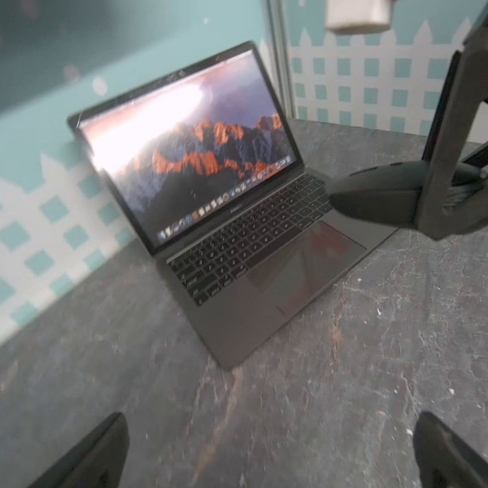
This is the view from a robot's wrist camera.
Prompt: Taking horizontal pixel position as a number rising toward the right, does the mouse near (374,196) score lower than the laptop near (254,242)?
Response: no

Prompt: Suppose a lens blur is added that grows stronger with distance from the camera. Which of the mouse near (374,196) or the laptop near (254,242) would be less blurred?
Response: the mouse

Prompt: To make 'the mouse near (374,196) is ___ the camera than the laptop near (254,242)' true, which would you put in the blank, closer to or farther from?
Response: closer to

Prompt: Seen from the camera, does reaching the laptop near (254,242) from its right put the hand between the mouse near (374,196) and the laptop near (254,242)?
Response: yes

